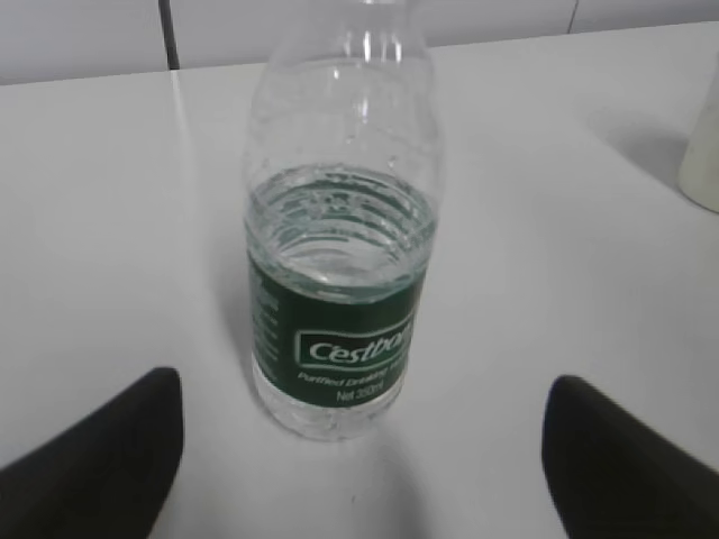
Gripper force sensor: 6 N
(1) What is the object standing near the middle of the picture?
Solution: It is a clear plastic bottle of Cestbon drinking water with a green label.
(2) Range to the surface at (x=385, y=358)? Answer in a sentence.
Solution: Its depth is about 176 mm.
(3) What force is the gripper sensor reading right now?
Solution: The gripper force sensor is reading 6 N.
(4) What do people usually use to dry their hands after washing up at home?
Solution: A towel
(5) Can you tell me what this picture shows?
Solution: A partly filled clear plastic water bottle with a green label stands on a white surface between two dark gripper fingers, with part of a pale rounded object at the right edge.
